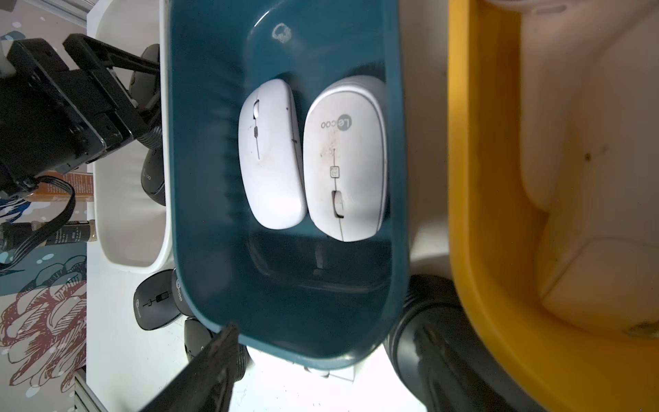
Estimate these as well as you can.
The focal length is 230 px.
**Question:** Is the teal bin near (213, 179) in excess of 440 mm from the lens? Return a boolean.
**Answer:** False

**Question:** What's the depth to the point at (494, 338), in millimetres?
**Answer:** 71 mm from the camera.

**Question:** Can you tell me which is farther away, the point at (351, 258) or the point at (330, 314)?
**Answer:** The point at (351, 258) lies farther out.

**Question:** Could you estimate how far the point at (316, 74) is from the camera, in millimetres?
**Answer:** Somewhere near 179 mm.

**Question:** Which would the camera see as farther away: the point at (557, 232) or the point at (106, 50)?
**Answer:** The point at (106, 50) is the more distant one.

